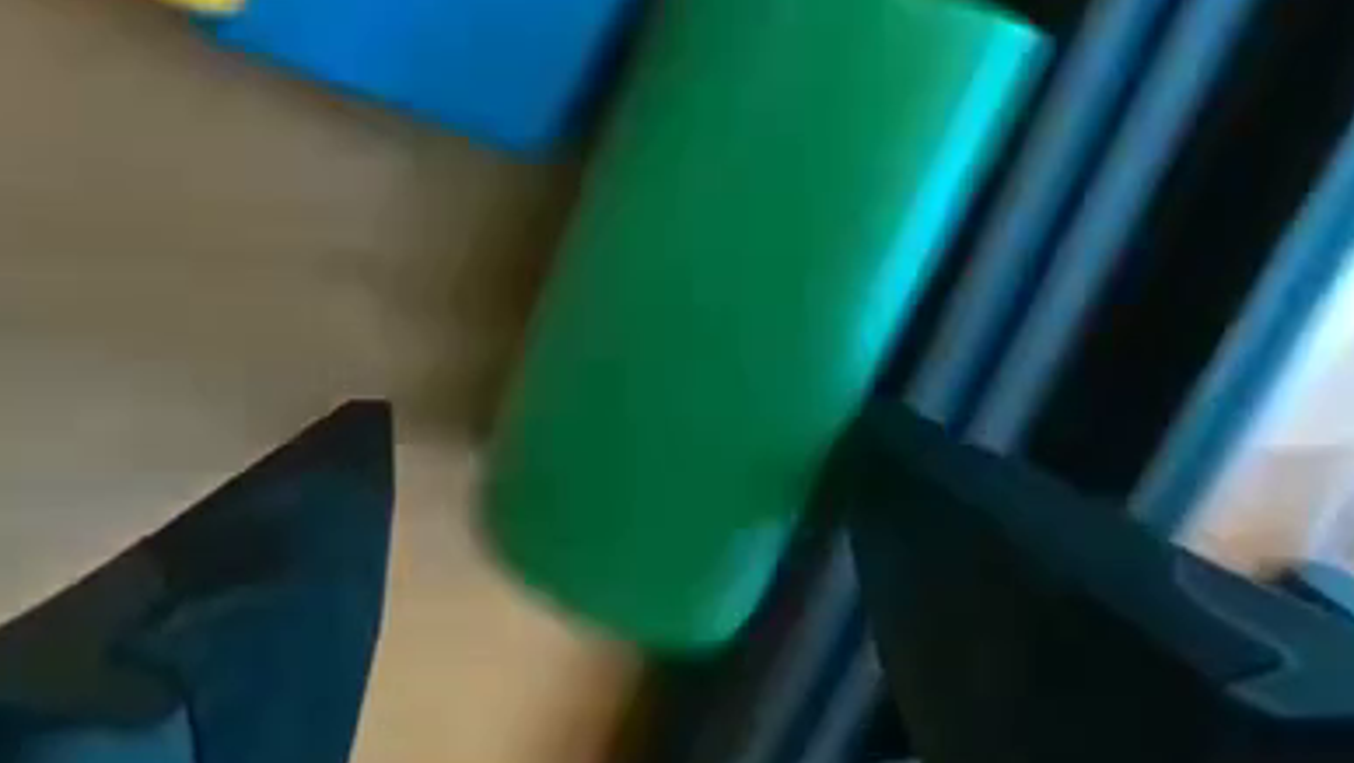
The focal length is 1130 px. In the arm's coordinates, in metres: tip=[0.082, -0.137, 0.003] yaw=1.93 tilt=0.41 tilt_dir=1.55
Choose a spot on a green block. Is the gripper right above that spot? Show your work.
Green block: at (753, 274)
Where the gripper would land: (628, 446)
Gap right in the picture ≈ 0.005 m
Gap up in the picture ≈ 0.023 m
Picture right, in the arm's axes = (cos(yaw), sin(yaw)) = (cos(1.93), sin(1.93)) = (-0.352, 0.936)
Picture up, in the arm's axes = (-sin(yaw), cos(yaw)) = (-0.936, -0.352)
Move = gap right × picture right + gap up × picture up = 0.005 × (-0.352, 0.936) + 0.023 × (-0.936, -0.352) = (-0.023, -0.003) m
Goal = tip + move = (0.082, -0.137) + (-0.023, -0.003) = (0.059, -0.140) m
Length of the move = √((-0.023)² + (-0.003)²) = 0.023 m
Lined up (within 0.02 m)? 0.023 ≥ 0.02, so no
